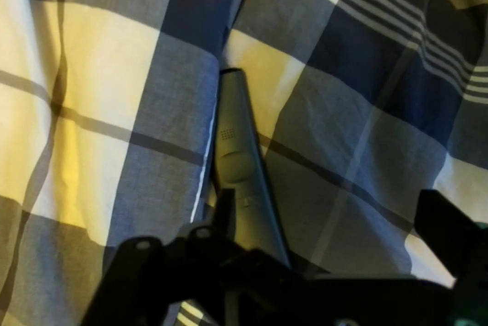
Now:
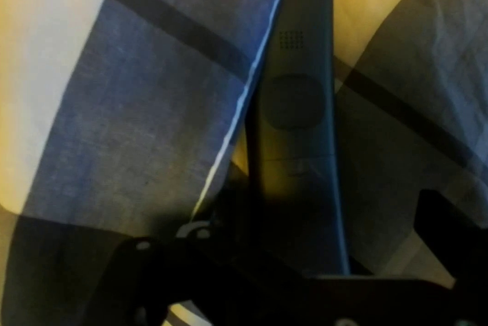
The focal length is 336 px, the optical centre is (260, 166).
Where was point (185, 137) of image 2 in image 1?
[175, 198]
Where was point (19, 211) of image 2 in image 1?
[104, 245]
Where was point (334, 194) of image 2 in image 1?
[269, 214]
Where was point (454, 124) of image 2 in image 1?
[330, 163]
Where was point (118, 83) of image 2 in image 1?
[139, 180]
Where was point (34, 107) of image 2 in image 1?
[105, 198]
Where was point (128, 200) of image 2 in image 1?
[151, 234]
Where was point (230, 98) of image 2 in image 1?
[195, 174]
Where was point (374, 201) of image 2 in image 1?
[296, 215]
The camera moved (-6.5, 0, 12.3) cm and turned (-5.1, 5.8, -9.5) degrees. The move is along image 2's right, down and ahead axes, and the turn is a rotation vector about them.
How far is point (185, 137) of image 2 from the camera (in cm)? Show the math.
Same point in image 1: (175, 198)
Lens distortion: small
Corrected for the turn = (175, 198) rotated by (5.1, -5.8, 9.5) degrees = (136, 151)
Parallax in x = 136 - 185 = -49 px
Pixels from centre = 136 - 260 = -124 px
Depth = (focal length × move right - pixels from centre × move ahead) / parallax = (336 × (-6.5) - (-124) × 12.3) / (-49) = (-2184 - (-1525.2)) / (-49) = -658.8 / (-49) = 13.4 cm
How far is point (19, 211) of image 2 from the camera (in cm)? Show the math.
Same point in image 1: (104, 245)
Lens distortion: small
Corrected for the turn = (104, 245) rotated by (5.1, -5.8, 9.5) degrees = (54, 187)
Parallax in x = 54 - 19 = 35 px
Pixels from centre = 54 - 260 = -206 px
Depth = (focal length × move right - pixels from centre × move ahead) / parallax = (336 × (-6.5) - (-206) × 12.3) / 35 = (-2184 - (-2533.8)) / 35 = 349.8 / 35 = 10.0 cm
